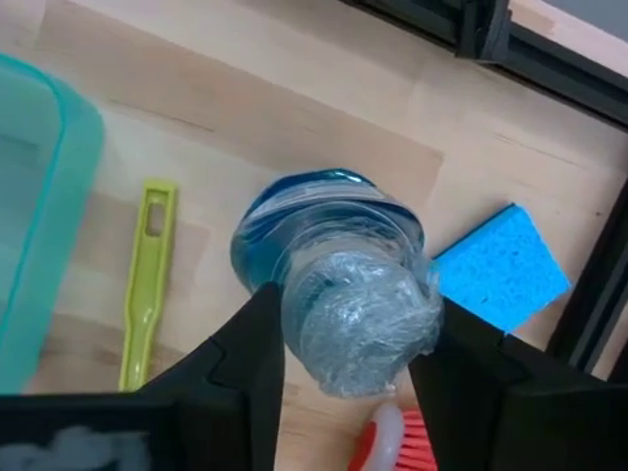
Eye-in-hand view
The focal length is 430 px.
Give the depth of the blue sponge at [500, 283] relative to the camera. Reply in plain English.
=> Approximately 9.9in.
For this image, determine the depth of pixel [593, 370]. Reply in plain English.
=> I'd estimate 10.9in.
Looking at this photo, is pixel [540, 266] or pixel [424, 275] farther from where the picture was taken? Reply in plain English.
=> Pixel [540, 266] sits farther back.
How far is the blue sponge at [500, 283] from the yellow-green brush at [147, 283]? Reply in plain English.
=> 8.0in
what depth is the yellow-green brush at [147, 283] at
Reply in plain English.
=> Close to 9.2in.
What's the depth to pixel [480, 306]? Reply in plain English.
=> 9.9in or so.
how far away is pixel [60, 34] from the camera in this shot
Reply in plain English.
=> It's roughly 8.4in from the lens.
